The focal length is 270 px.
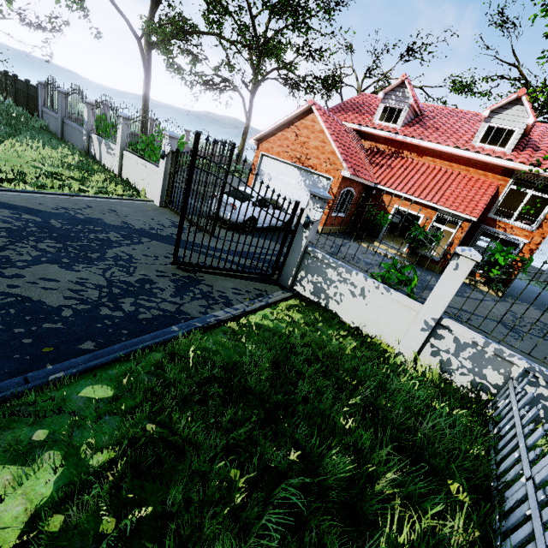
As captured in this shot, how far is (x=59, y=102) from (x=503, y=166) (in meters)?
23.7

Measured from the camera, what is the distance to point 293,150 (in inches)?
599

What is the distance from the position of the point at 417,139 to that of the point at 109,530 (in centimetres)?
1983

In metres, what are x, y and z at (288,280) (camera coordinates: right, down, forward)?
(0.40, 0.17, 7.32)

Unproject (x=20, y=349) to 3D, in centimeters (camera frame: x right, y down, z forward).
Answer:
(-312, 93, 336)

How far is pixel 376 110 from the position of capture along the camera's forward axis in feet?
64.3

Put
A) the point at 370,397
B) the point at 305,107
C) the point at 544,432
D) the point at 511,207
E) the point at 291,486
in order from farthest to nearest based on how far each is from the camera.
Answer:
the point at 511,207 → the point at 305,107 → the point at 370,397 → the point at 544,432 → the point at 291,486

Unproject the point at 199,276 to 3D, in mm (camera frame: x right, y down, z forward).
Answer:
(-1756, 50, 6422)

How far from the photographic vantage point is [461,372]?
17.5 feet

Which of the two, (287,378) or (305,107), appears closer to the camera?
(287,378)

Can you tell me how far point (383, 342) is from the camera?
6.04 metres

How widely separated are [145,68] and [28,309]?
2119 centimetres

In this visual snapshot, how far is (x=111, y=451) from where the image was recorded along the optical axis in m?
2.69

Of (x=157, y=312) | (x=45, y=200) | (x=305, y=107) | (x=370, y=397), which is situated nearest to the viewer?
(x=370, y=397)

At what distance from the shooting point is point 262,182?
6137mm

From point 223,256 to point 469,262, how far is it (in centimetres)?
581

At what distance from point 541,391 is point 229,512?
5.42 meters

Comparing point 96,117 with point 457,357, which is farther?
point 96,117

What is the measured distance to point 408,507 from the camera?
9.75 feet

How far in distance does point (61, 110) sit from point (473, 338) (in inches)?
792

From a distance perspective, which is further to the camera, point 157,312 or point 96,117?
point 96,117

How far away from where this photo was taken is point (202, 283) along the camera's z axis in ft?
20.2

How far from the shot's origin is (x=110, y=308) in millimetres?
4500
